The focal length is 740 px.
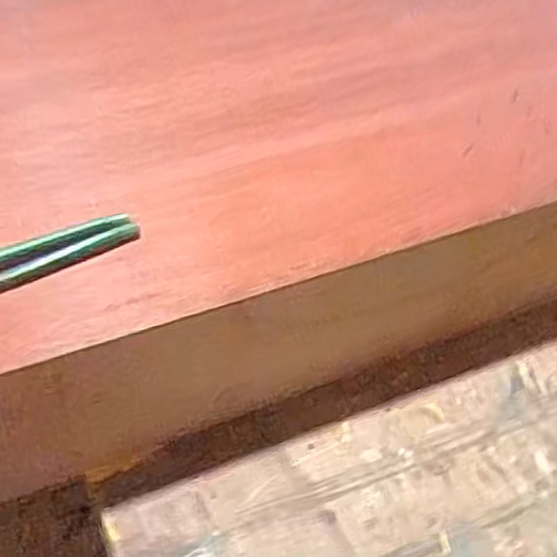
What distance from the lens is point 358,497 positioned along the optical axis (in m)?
0.83

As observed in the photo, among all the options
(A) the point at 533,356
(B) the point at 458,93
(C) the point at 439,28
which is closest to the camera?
(A) the point at 533,356

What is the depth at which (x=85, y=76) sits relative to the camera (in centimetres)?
111.8

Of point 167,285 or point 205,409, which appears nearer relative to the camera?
point 167,285

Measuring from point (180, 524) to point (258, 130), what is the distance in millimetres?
533

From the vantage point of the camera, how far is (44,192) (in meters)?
0.92

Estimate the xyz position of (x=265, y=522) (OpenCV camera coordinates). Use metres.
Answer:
(-0.015, 0.274, 0.803)

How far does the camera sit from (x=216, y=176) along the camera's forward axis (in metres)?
0.94

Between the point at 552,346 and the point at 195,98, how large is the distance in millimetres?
603

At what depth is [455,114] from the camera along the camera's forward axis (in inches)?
41.90

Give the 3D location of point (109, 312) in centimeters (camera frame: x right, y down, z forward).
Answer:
(-17.3, 3.6, 74.9)

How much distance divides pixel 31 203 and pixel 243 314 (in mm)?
313

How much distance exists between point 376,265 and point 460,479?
272 millimetres

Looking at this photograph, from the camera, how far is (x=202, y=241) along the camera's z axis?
2.730ft

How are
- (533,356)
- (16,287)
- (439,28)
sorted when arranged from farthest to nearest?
(439,28) → (533,356) → (16,287)

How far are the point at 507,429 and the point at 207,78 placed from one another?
652 mm

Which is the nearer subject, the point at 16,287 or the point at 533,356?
the point at 16,287

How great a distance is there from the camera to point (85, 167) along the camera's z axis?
96.1 cm

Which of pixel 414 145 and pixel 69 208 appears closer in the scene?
pixel 69 208

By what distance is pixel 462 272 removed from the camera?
916 mm

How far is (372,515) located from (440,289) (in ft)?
0.96

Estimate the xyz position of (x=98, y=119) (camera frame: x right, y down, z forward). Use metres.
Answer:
(-0.245, -0.211, 1.031)

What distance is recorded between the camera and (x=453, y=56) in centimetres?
122.6
